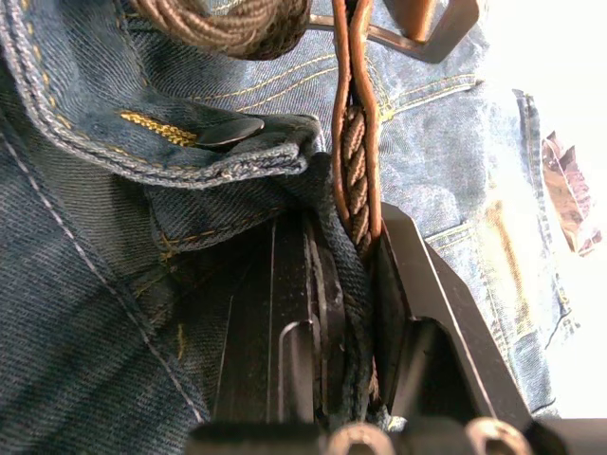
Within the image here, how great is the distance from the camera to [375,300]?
6.9 centimetres

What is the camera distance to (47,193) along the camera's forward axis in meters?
0.079

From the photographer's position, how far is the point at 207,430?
0.159 ft

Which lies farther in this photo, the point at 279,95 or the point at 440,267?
the point at 279,95

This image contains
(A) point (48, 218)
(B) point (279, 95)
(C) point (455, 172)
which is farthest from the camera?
(C) point (455, 172)

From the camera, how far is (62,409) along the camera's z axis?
0.242 ft

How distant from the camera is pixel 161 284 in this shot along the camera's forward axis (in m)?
0.092

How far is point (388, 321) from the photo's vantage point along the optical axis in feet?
0.208

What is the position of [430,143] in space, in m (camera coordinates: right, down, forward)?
(0.083, -0.053, 0.246)

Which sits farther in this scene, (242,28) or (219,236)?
(219,236)

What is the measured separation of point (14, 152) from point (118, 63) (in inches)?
1.17

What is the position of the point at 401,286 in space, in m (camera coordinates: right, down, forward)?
(0.016, 0.011, 0.061)

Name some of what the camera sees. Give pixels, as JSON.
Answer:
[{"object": "buckle", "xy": [417, 32]}]

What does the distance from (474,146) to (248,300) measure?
0.853 ft

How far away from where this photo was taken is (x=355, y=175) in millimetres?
65

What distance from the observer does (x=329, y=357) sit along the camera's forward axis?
0.218 feet

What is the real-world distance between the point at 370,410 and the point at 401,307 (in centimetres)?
2.4

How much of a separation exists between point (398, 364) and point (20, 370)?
7.2cm
